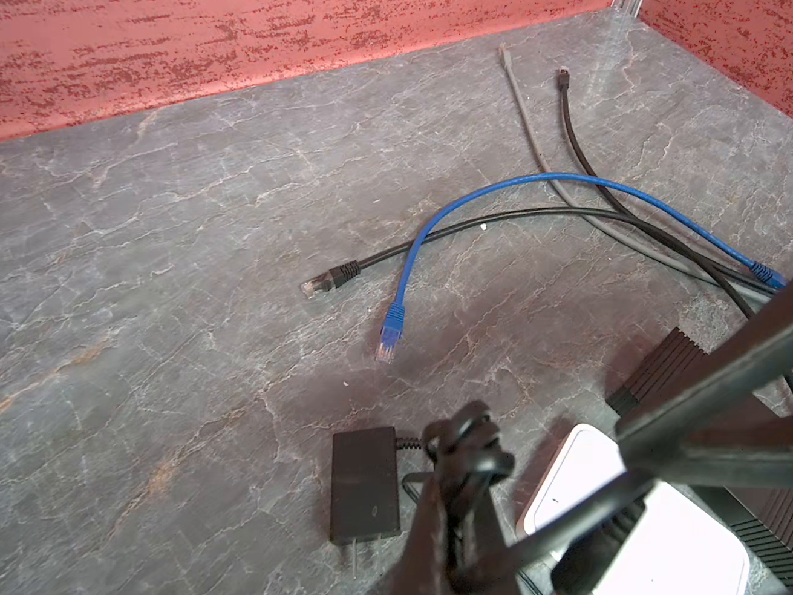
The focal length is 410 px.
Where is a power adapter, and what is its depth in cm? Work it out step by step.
Position in the image: (366, 500)
Endpoints: (331, 487), (397, 484)
Apparent span = sqrt((397 - 331)**2 + (487 - 484)**2) = 66 px
Actual span ~ 3.5 cm
Depth = focal length * actual span / apparent span = 410 * 3.5 / 66 = 21.7 cm
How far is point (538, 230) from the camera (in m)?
0.367
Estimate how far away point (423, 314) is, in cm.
30.7
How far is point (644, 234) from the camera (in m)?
0.376
